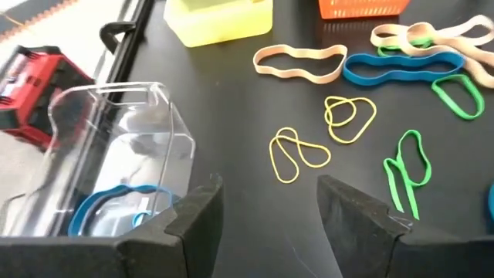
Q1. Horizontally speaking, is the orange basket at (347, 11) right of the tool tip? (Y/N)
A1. Y

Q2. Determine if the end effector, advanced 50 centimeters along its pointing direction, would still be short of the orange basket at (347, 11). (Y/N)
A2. N

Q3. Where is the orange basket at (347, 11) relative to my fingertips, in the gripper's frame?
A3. right 15.4 centimeters, then up 11.9 centimeters, then forward 36.9 centimeters

